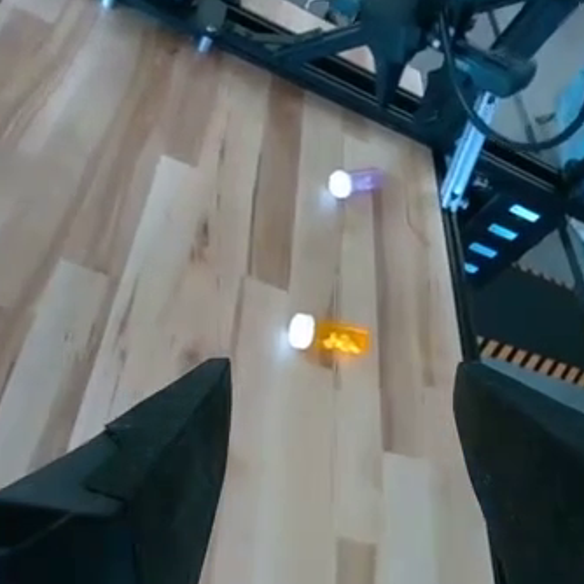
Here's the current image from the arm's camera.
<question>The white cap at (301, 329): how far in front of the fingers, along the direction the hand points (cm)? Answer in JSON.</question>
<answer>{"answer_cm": 31.6}</answer>
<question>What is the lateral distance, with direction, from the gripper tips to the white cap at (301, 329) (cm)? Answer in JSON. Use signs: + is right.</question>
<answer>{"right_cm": -1.2}</answer>
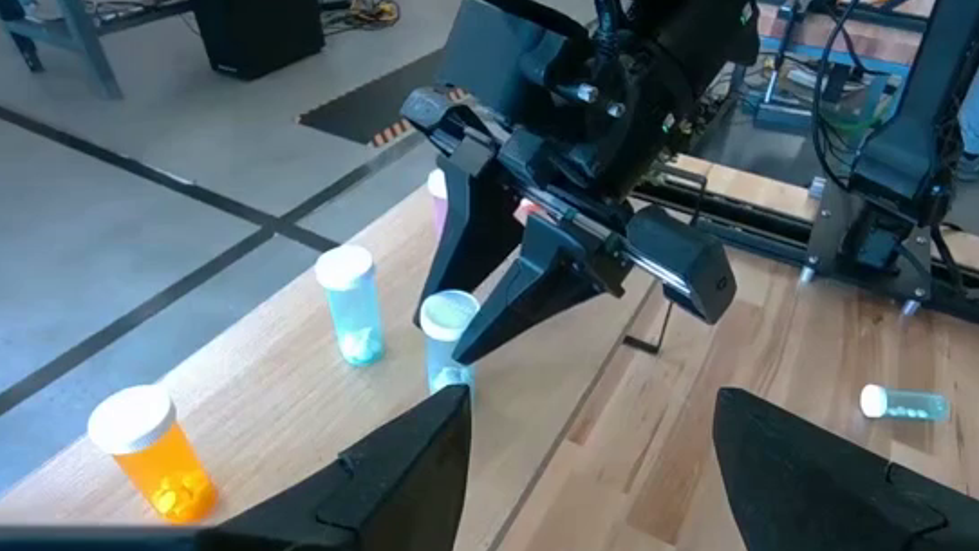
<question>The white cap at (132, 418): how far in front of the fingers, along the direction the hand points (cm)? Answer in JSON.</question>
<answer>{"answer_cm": 8.9}</answer>
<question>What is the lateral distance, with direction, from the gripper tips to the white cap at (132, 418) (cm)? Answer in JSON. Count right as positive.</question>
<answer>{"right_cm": -16.4}</answer>
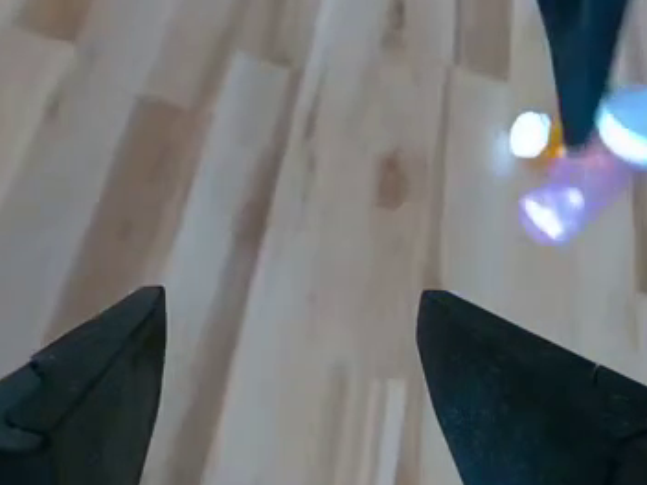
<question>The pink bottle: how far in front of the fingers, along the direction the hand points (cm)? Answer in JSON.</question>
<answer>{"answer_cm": 11.2}</answer>
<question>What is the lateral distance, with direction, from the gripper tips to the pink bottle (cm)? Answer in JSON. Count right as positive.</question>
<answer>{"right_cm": 13.0}</answer>
